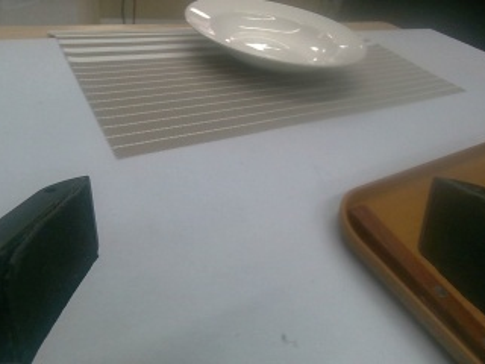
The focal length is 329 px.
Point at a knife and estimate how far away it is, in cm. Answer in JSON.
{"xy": [432, 291], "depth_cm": 16.3}
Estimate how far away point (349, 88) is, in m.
0.369
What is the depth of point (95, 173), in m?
0.208
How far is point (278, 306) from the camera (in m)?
0.160
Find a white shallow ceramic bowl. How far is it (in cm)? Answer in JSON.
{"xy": [276, 35], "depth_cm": 42.8}
